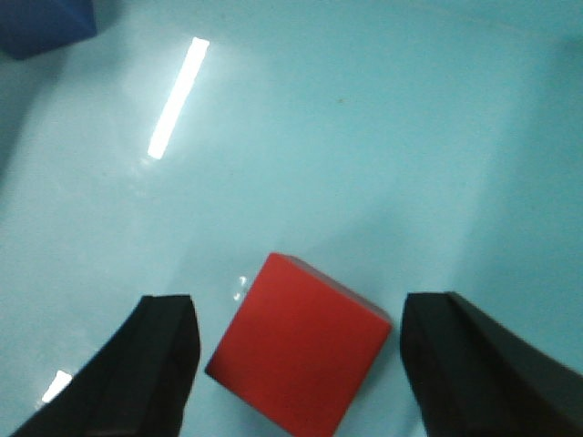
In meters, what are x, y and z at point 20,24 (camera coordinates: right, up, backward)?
(-0.096, 0.064, -0.162)

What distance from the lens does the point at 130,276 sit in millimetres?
167

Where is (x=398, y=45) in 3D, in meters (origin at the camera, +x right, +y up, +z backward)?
(0.039, 0.057, -0.165)

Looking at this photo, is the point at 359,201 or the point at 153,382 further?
the point at 359,201

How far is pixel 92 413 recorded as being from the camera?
0.073 m

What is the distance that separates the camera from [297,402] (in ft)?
0.358

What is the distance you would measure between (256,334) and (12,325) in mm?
113

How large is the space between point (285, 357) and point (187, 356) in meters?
0.024

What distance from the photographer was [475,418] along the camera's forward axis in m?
0.073

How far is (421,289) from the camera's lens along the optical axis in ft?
0.495

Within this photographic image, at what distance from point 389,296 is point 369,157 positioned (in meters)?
0.049

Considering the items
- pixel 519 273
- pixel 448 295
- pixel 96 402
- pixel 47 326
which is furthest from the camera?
pixel 47 326

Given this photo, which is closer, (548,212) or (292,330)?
(292,330)

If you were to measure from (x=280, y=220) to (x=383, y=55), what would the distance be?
0.233 ft

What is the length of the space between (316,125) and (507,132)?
0.065 metres

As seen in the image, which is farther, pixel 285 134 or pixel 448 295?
pixel 285 134

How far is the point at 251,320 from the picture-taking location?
0.114 metres

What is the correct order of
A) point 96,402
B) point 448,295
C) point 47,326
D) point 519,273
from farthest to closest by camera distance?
point 47,326
point 519,273
point 448,295
point 96,402

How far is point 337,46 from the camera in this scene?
0.169 m

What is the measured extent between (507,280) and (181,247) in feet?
0.368

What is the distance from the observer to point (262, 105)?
0.170 meters

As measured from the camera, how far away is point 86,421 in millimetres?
71

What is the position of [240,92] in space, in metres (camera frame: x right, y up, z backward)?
(-0.019, 0.042, -0.172)
